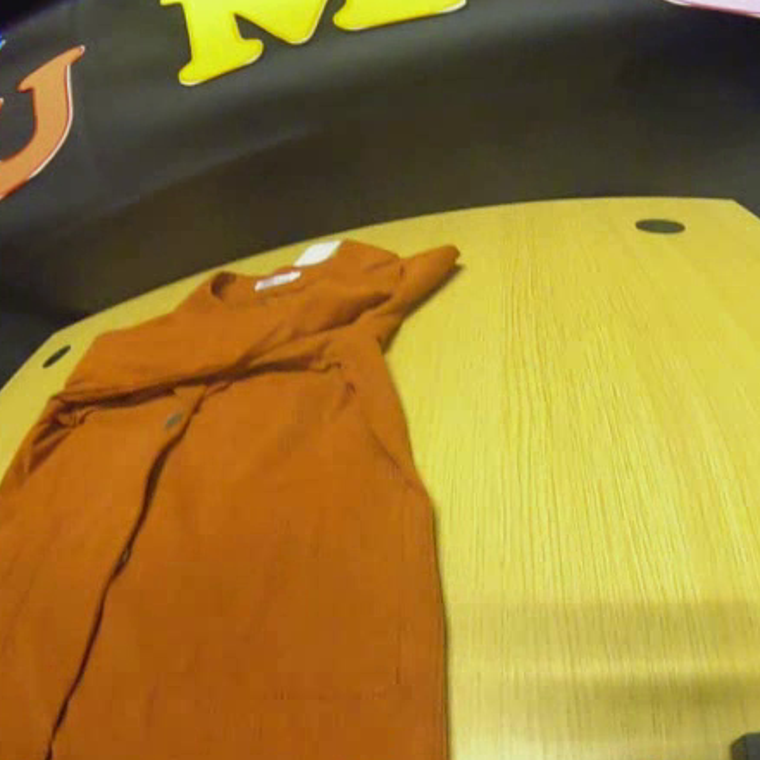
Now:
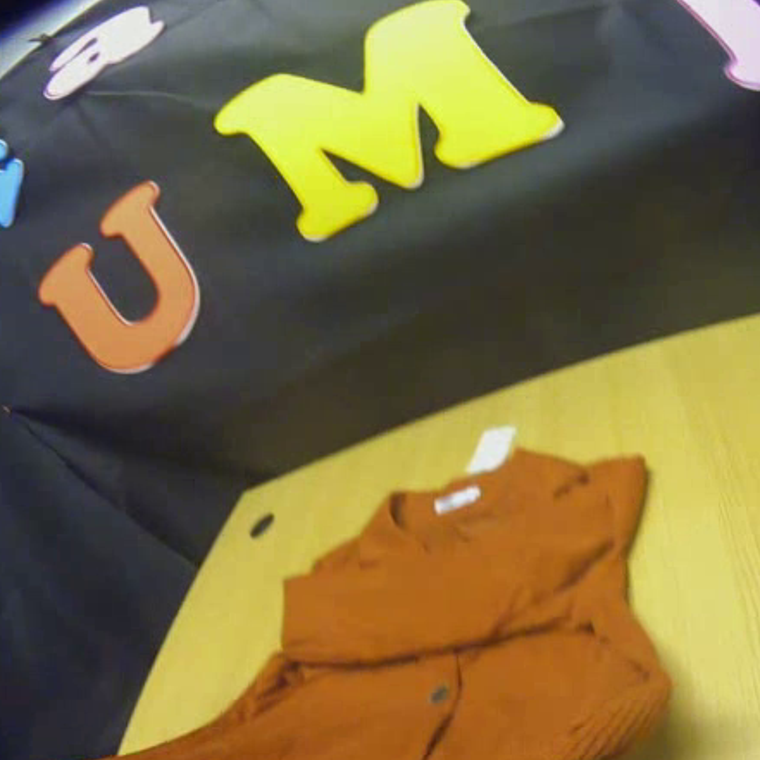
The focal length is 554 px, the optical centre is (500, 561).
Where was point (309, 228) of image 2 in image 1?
[188, 74]
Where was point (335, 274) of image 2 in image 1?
[193, 113]
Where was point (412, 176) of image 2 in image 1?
[302, 34]
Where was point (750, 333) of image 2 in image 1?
[594, 206]
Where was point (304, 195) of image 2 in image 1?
[198, 48]
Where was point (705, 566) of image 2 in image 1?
[465, 367]
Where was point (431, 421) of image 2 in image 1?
[245, 264]
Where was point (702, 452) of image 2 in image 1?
[511, 276]
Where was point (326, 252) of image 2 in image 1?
[194, 94]
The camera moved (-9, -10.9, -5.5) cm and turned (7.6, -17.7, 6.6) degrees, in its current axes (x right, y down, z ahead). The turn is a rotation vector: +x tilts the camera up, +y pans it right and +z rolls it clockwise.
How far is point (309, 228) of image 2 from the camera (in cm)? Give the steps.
Same point in image 1: (188, 74)
Lens distortion: too large to triangulate
Depth ≈ 54.9 cm
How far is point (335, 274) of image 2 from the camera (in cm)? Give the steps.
Same point in image 1: (193, 113)
Lens distortion: too large to triangulate
Depth ≈ 60.6 cm
